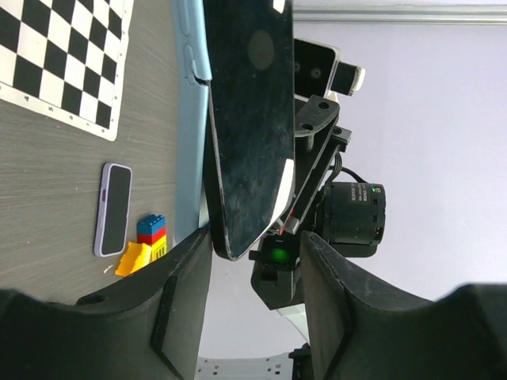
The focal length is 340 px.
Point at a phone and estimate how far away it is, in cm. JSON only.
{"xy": [116, 176], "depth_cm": 56.2}
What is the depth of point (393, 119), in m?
0.81
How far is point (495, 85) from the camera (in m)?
0.78
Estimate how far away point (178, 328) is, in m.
0.09
